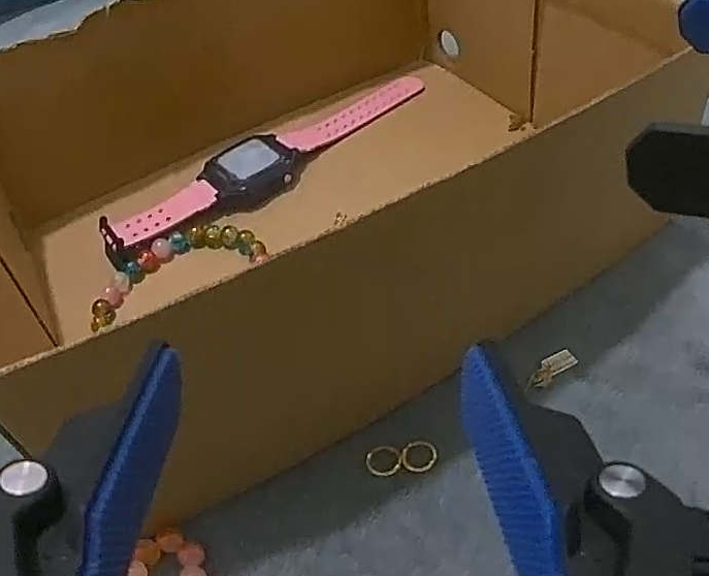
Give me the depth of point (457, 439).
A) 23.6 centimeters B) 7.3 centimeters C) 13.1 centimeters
A

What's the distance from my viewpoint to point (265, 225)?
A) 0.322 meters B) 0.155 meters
A

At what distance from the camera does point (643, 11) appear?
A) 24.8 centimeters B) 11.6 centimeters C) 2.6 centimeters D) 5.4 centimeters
A

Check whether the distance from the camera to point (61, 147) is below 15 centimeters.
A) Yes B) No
B

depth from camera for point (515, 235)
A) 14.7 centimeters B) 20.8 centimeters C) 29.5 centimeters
B

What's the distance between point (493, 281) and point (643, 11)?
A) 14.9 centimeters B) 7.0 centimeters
A

